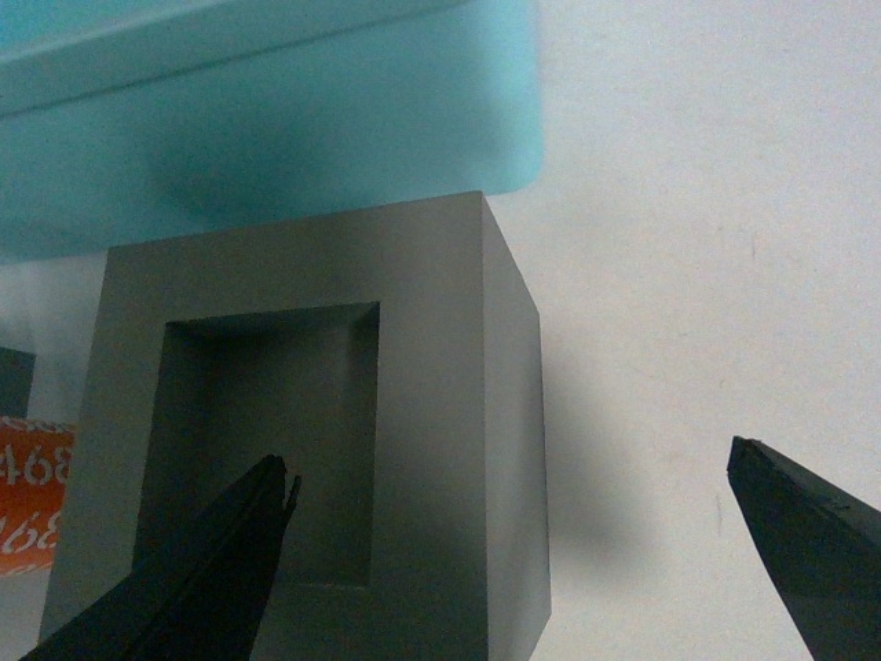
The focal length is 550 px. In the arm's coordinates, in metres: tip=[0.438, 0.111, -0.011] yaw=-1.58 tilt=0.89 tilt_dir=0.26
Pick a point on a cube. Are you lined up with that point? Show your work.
Cube: pixel (415, 346)
Going straight down, the gripper lands at: (484, 459)
Error right in the picture ≈ -0.009 m
Error up in the picture ≈ 0.019 m
Picture right, in the arm's axes = (cos(yaw), sin(yaw)) = (cos(-1.58), sin(-1.58)) = (-0.009, -1.000)
Picture up, in the arm's axes = (-sin(yaw), cos(yaw)) = (1.000, -0.009)
Move = error right · picture right + error up · picture up = -0.009 · (-0.009, -1.000) + 0.019 · (1.000, -0.009) = (0.019, 0.009) m
Target = tip + move = (0.438, 0.111) + (0.019, 0.009) = (0.457, 0.120) m
Length of the move = √(0.019² + 0.009²) = 0.021 m
Lined up (within 0.02 m)? 0.021 ≥ 0.02, so no
